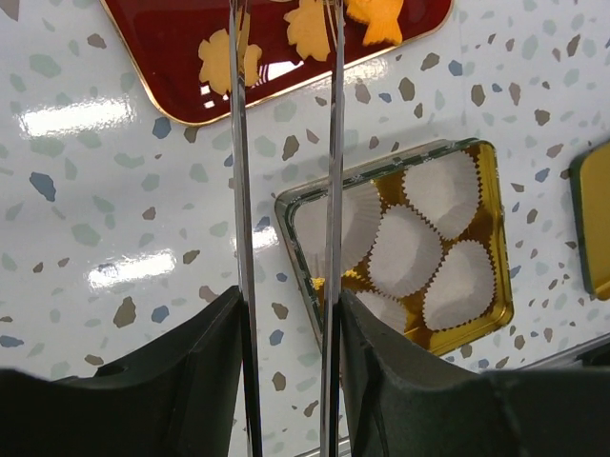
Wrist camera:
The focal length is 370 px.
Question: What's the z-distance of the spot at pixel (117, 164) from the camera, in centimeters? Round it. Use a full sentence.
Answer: The camera sees the spot at pixel (117, 164) at a depth of 26 cm.

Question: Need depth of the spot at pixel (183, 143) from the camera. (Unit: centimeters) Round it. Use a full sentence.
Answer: The camera is separated from the spot at pixel (183, 143) by 27 cm.

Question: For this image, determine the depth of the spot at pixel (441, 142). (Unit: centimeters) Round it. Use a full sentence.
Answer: The z-distance from the camera to the spot at pixel (441, 142) is 31 cm.

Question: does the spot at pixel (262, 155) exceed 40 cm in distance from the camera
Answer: Nope

